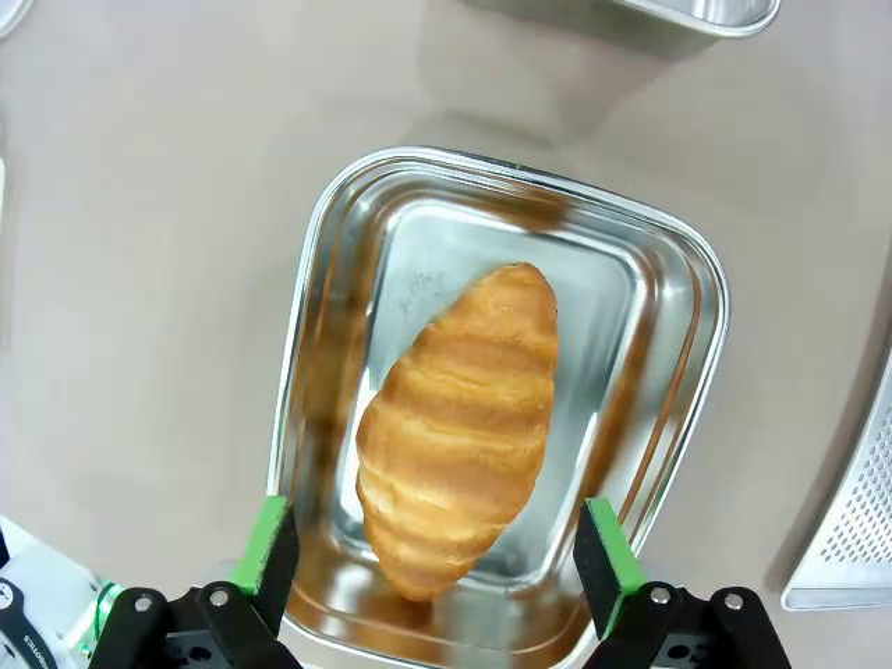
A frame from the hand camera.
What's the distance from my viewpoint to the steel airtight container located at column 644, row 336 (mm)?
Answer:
179
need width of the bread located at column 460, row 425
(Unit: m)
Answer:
0.066
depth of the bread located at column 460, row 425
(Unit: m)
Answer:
0.167
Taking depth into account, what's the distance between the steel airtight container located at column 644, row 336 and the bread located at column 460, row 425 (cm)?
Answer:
7.6
